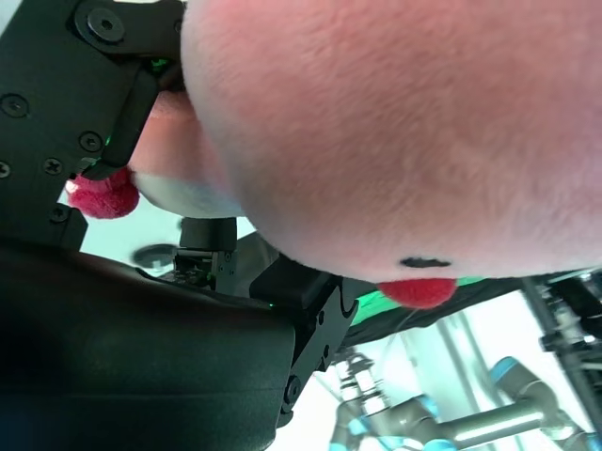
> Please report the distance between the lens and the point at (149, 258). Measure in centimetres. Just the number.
48.2
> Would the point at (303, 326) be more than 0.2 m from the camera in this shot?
no
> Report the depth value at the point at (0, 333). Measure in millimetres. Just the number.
47
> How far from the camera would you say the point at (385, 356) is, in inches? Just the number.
52.5
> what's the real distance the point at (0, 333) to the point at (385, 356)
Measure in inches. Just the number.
55.2
